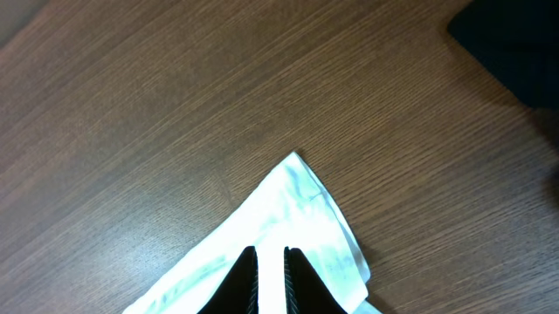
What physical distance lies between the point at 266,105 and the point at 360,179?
0.099 metres

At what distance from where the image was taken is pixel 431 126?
209 millimetres

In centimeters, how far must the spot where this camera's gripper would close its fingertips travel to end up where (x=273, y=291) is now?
15.5

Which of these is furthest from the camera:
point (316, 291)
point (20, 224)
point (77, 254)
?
point (20, 224)

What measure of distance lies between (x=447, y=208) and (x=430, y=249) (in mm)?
32

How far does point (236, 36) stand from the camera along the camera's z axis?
0.845ft

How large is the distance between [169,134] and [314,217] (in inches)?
6.06

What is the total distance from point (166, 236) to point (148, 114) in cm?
11.9

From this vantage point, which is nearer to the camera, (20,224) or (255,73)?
(255,73)

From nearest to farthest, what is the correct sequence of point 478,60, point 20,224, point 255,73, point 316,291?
point 316,291
point 478,60
point 255,73
point 20,224

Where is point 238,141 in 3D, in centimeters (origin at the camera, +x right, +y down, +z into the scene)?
(-3.3, -1.3, 24.9)

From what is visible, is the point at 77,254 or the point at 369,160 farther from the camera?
the point at 77,254

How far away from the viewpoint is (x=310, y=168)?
23.0 cm

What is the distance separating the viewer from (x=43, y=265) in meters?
0.296

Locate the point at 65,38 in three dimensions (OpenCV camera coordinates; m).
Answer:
(-0.237, -0.132, 0.314)

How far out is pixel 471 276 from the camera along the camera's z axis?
0.195 metres

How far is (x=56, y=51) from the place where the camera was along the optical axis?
0.316 m

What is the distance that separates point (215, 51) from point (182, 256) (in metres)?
0.190

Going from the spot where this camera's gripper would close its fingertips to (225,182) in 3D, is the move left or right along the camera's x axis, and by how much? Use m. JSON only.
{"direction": "left", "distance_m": 0.044}

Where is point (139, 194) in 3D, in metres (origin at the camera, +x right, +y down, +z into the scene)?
(-0.132, 0.037, 0.272)

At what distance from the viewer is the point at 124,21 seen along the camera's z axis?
29.3cm

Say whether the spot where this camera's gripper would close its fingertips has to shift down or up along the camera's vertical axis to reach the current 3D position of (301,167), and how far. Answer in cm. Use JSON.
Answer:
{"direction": "up", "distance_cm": 2.6}

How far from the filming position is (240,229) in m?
0.241

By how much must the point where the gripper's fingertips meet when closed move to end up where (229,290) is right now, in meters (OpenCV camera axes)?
(-0.011, -0.004, -0.031)

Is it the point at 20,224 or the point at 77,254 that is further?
the point at 20,224

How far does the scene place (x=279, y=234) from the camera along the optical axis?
232mm

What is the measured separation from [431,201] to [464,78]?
0.306 ft
